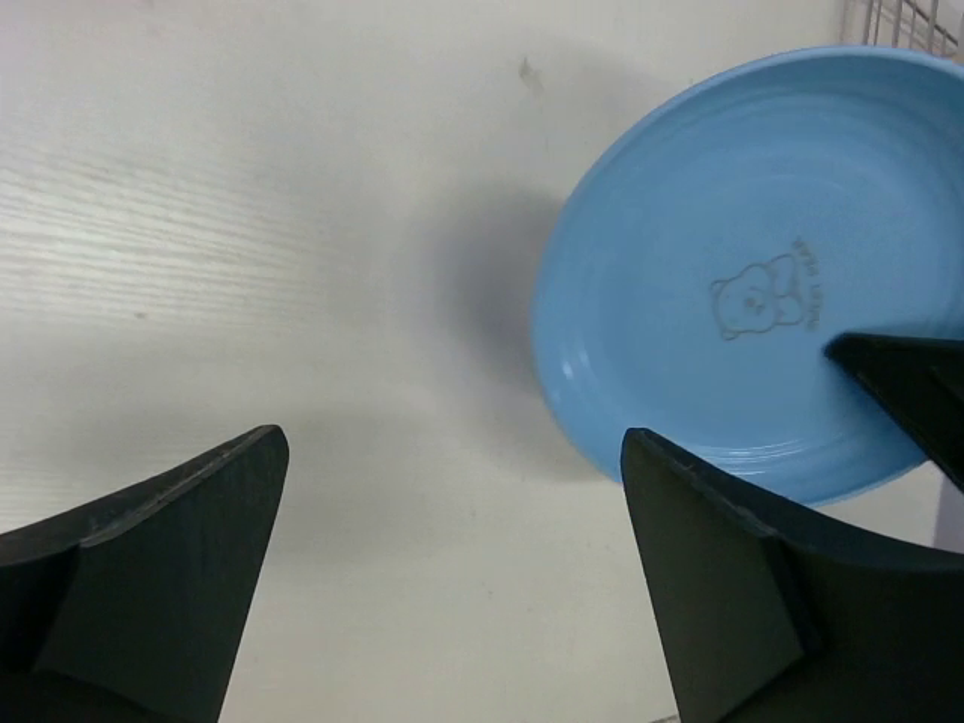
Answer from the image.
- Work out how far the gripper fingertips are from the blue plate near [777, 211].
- Approximately 6.7 in.
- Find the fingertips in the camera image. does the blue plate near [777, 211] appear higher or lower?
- Higher.
